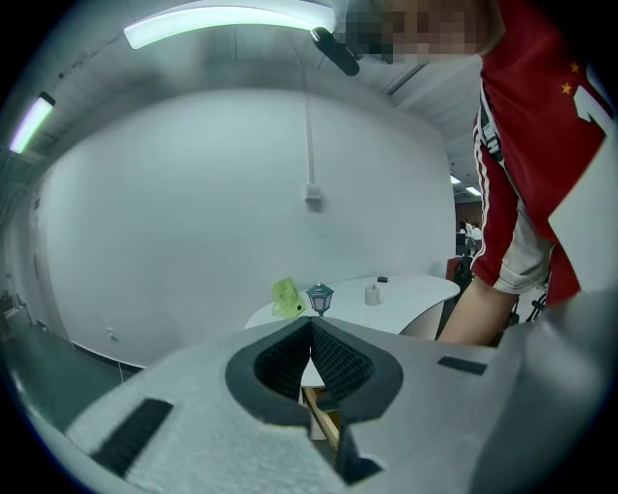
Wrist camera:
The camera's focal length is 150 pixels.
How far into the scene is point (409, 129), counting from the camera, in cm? Approx. 114.2 cm.
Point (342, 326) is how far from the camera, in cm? Approx. 9.2 cm.
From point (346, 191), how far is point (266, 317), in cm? Approx. 89.9 cm.
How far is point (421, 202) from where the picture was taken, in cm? Approx. 119.4 cm.
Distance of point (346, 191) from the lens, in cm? Approx. 95.5 cm.
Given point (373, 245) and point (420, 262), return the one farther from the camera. Point (420, 262).
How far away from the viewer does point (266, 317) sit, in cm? Approx. 58.1 cm.
